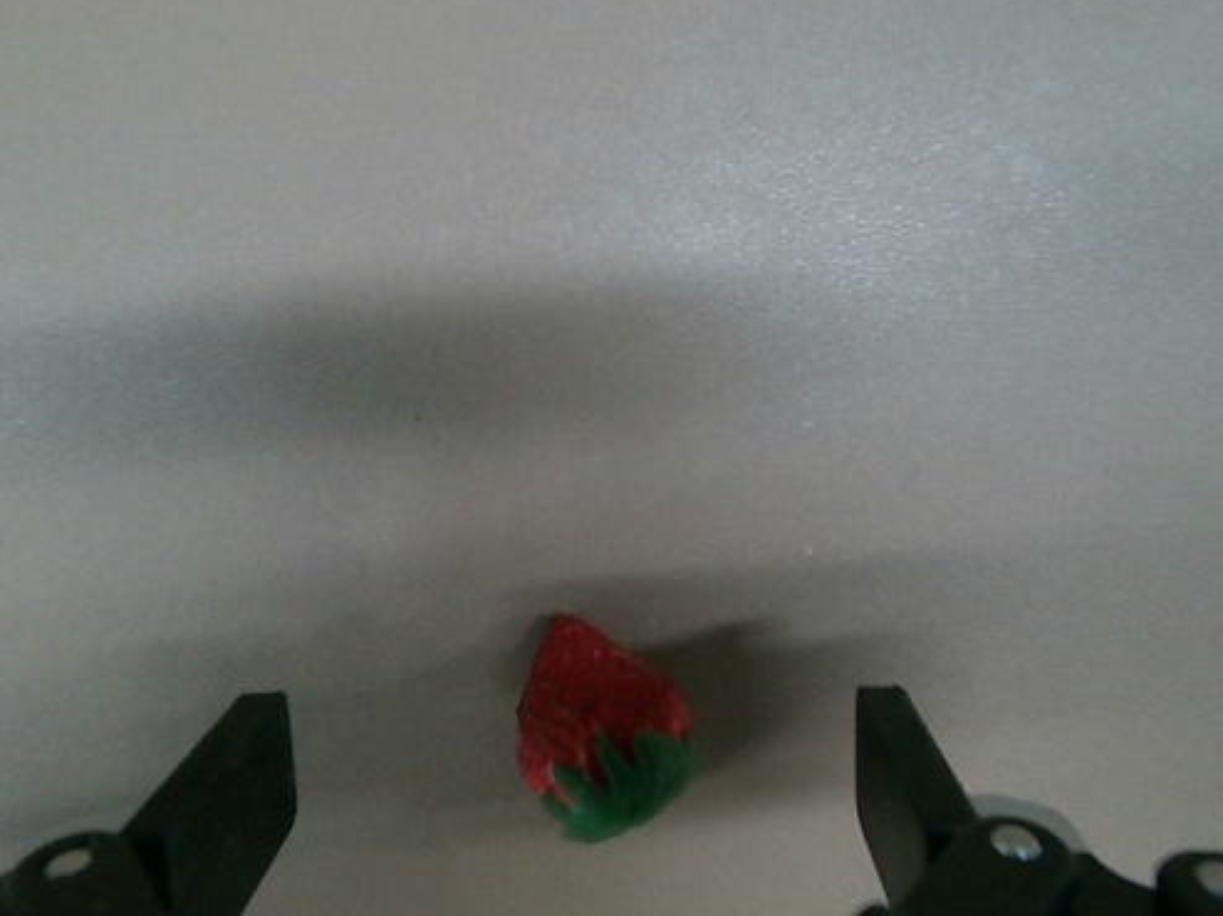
### How far is the brown table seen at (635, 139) from where the picture was taken?
Options: 0.18 m | 0.39 m | 0.27 m
0.18 m

### How wide does the strawberry measure?
Options: 0.02 m | 0.01 m | 0.07 m | 0.03 m
0.03 m

### Give the depth of the strawberry relative to the camera.
Options: 0.17 m | 0.11 m
0.17 m

